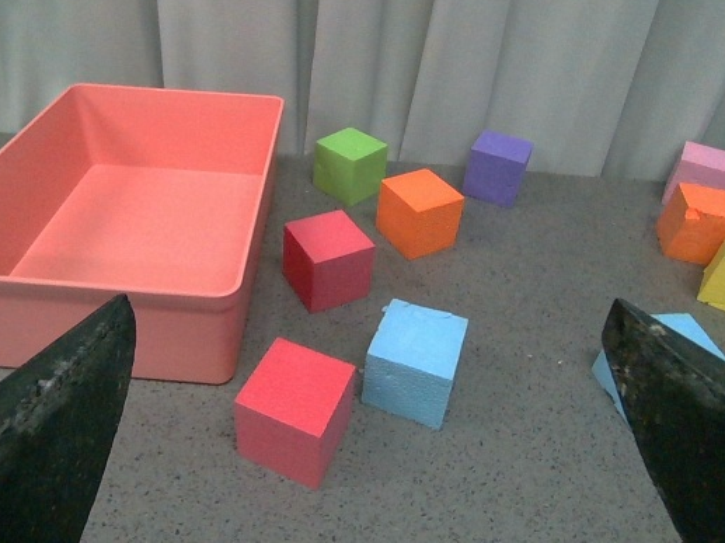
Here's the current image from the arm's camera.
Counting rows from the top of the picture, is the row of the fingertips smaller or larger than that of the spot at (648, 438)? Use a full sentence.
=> The row number is smaller for the fingertips.
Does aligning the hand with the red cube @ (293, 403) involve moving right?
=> no
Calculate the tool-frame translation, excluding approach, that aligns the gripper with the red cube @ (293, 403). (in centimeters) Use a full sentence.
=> Aligning the claw with the red cube @ (293, 403) in the gripper's own frame takes 2.2 cm to the left and 20.5 cm down.
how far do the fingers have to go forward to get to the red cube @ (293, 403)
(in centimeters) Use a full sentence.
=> Along where the gripper points, the separation between its tips and the red cube @ (293, 403) is 16.1 cm.
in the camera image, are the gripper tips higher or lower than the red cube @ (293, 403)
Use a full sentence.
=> In the camera image, the gripper tips appear higher than the red cube @ (293, 403).
